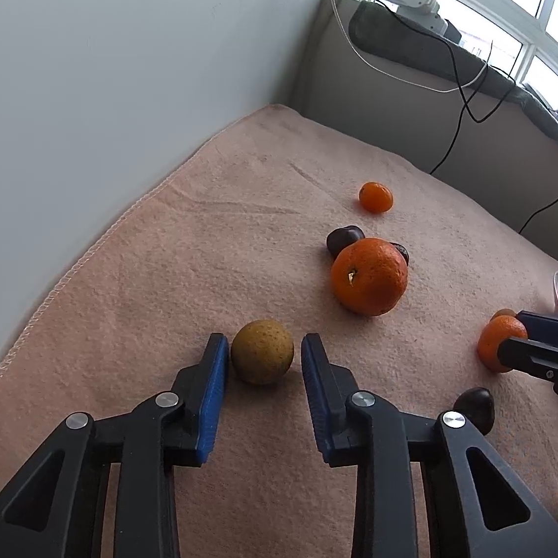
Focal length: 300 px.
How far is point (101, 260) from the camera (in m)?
0.129
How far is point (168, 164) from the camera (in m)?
0.180
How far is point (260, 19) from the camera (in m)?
0.191
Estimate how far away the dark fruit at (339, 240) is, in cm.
18.2
